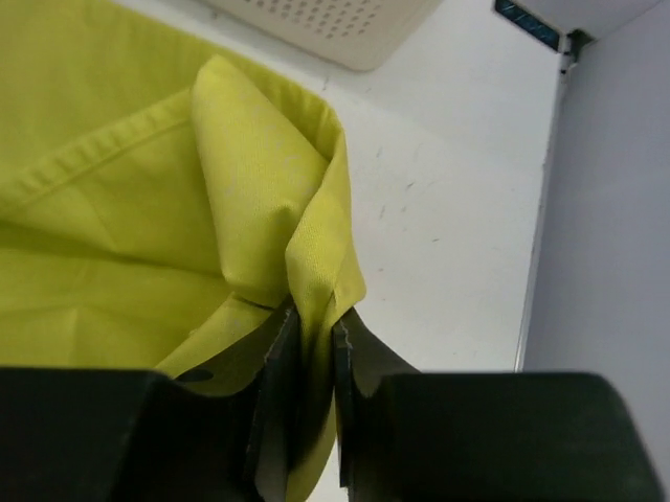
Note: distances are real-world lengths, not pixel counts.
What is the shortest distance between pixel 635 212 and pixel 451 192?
190 mm

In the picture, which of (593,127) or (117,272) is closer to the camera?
(117,272)

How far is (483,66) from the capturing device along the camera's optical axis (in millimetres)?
465

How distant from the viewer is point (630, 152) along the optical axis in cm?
44.3

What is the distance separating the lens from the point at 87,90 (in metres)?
0.258

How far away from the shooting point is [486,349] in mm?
412

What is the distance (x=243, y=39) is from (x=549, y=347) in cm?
44.0

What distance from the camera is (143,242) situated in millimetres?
253

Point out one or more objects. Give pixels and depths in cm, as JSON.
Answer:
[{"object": "trousers", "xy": [251, 188], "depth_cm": 14.8}]

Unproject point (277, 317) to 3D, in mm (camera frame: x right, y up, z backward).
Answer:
(-16, -17, -116)

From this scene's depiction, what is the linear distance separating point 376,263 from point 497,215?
15.8 centimetres

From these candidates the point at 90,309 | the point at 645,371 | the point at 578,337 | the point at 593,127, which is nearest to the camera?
the point at 90,309

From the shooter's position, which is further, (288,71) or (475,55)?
(475,55)

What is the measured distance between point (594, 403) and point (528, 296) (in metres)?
0.456

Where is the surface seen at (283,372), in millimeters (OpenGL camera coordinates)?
(-12, -26, -93)

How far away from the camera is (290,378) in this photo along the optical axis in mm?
106

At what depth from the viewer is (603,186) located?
45.9 cm

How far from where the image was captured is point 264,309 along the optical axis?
0.160 m
